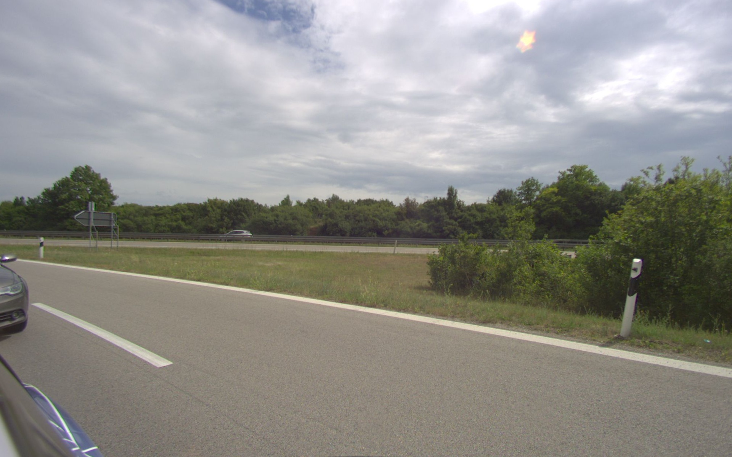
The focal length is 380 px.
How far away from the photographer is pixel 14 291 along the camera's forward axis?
210 inches

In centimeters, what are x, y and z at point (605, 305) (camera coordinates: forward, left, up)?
(1050, -678, -210)

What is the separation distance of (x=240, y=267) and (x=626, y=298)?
52.7 ft

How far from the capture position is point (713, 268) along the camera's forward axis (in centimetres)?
844

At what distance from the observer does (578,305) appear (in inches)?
449

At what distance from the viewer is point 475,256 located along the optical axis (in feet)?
45.9

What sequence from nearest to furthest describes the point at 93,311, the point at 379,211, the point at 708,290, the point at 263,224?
the point at 93,311 → the point at 708,290 → the point at 263,224 → the point at 379,211

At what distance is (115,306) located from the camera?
7.52m

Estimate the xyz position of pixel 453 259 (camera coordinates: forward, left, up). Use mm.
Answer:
(14215, -3461, -1192)

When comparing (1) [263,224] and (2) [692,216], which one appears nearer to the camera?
(2) [692,216]

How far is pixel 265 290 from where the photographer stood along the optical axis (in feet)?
30.3

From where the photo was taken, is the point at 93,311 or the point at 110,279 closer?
the point at 93,311

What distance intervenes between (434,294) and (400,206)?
49767 mm

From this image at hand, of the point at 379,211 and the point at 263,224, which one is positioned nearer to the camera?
the point at 263,224

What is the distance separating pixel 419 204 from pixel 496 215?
1255 cm

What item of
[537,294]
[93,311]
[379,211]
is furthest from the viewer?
[379,211]

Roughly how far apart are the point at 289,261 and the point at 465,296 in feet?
43.5

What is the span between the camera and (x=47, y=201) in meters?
63.9

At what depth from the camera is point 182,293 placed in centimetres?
912

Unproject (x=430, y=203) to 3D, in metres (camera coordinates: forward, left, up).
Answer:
(62.45, -11.56, 3.84)

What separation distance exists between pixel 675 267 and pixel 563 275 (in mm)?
2771

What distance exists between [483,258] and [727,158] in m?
7.33

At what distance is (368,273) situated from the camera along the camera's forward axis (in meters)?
20.8
